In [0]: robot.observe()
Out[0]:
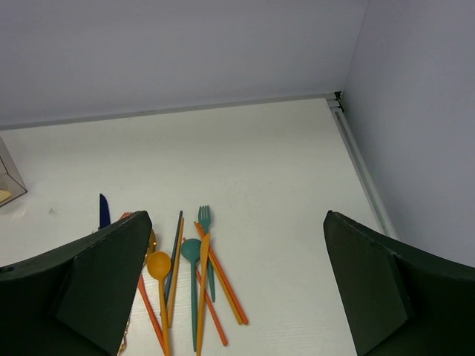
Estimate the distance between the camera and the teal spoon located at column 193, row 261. Roughly 48.6cm.
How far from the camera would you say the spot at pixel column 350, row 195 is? Roughly 55.4cm.
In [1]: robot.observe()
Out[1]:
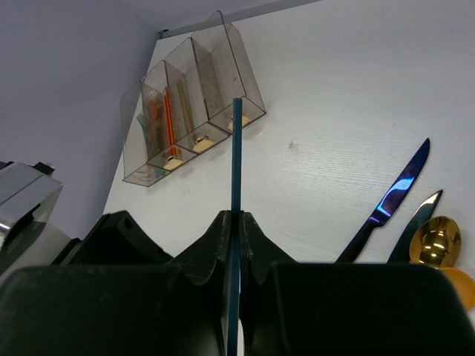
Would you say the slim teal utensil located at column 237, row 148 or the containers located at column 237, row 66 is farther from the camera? The containers.
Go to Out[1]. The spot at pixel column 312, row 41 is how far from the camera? Roughly 47.7cm.
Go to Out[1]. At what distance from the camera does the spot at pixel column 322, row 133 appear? Roughly 42.4cm.
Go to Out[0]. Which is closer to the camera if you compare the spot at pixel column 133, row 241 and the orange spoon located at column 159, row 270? The spot at pixel column 133, row 241.
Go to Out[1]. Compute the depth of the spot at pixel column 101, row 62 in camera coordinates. Roughly 71.5cm.
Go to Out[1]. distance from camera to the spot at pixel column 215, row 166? Roughly 53.6cm.
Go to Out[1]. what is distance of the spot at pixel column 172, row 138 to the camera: Roughly 62.3cm.
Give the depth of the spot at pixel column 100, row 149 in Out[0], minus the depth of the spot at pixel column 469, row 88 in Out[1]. 33.4cm.
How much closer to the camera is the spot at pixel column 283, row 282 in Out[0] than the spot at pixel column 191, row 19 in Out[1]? 24.4cm.
